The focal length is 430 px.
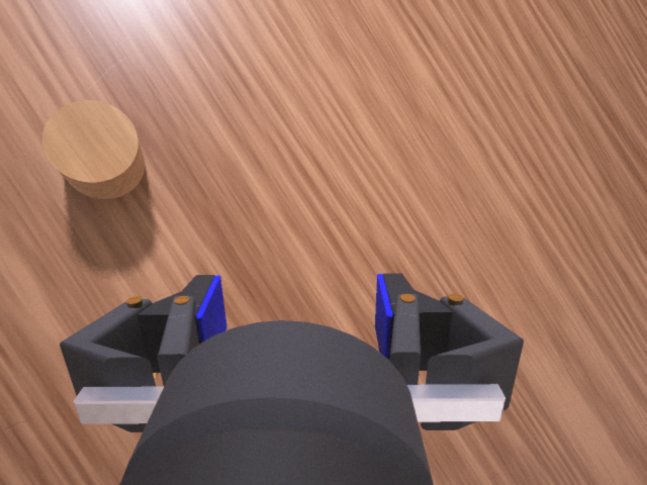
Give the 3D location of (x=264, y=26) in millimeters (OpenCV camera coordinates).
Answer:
(-42, -154, 304)

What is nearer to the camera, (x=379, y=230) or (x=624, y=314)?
(x=379, y=230)

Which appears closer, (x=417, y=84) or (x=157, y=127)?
(x=157, y=127)

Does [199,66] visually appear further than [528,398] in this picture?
No

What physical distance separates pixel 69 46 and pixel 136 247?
0.131m

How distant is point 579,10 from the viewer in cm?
40.4

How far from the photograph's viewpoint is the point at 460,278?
32.1 centimetres

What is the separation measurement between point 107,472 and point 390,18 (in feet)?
1.194

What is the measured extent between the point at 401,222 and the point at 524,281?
11.4 centimetres

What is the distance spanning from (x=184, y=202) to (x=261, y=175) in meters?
0.053

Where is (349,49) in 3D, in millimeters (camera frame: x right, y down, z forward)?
(19, -146, 322)

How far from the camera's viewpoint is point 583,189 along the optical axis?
371 millimetres

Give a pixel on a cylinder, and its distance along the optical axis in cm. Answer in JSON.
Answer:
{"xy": [94, 149], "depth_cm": 22.5}

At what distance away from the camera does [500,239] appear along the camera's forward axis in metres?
0.337

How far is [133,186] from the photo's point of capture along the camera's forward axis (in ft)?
0.850

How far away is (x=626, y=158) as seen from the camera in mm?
393

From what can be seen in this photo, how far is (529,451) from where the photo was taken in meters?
0.317

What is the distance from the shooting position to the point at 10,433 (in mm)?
225
